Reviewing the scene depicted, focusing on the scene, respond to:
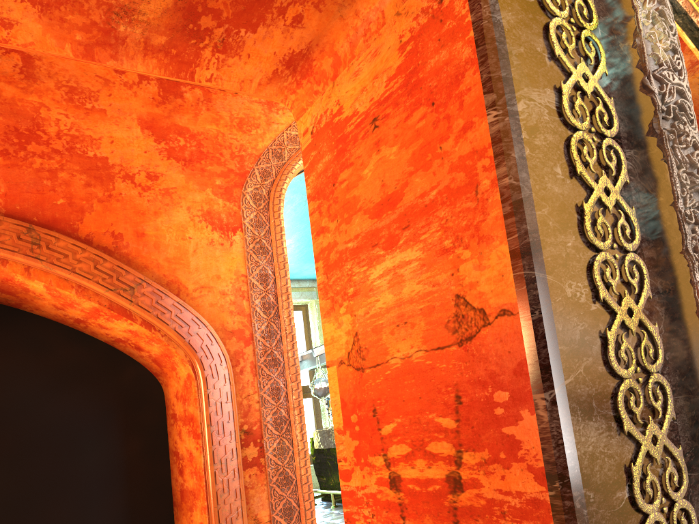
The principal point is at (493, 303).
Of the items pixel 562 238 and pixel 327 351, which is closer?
pixel 562 238

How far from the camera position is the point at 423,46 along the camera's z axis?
1.66 m

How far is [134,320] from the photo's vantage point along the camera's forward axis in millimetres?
3642

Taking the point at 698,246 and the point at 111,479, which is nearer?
the point at 698,246

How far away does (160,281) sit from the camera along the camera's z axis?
3.78 meters

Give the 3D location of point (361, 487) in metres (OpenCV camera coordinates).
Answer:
(-0.43, 0.63, 1.99)

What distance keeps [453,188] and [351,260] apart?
0.59 meters

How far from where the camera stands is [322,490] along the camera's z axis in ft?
31.3

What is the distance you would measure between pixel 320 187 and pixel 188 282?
2225 millimetres

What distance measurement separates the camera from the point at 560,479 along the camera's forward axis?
1.32 metres

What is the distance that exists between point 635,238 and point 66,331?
4159 mm

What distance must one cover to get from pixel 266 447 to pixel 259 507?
1.28 feet

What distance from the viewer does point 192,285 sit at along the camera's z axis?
3908 mm

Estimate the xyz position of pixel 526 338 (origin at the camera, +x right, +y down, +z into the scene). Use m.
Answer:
(0.09, 0.08, 1.38)

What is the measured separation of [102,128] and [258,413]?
212 centimetres

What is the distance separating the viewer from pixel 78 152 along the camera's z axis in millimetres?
3629

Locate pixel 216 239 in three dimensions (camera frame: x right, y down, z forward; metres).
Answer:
(-1.92, -0.45, 4.07)

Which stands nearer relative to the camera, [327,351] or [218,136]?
[327,351]

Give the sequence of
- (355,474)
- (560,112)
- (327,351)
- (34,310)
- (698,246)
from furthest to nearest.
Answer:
1. (34,310)
2. (327,351)
3. (355,474)
4. (698,246)
5. (560,112)

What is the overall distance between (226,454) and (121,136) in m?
2.20

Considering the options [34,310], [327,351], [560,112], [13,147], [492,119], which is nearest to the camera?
[492,119]

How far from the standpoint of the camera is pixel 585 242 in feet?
5.02

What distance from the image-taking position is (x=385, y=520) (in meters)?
1.88
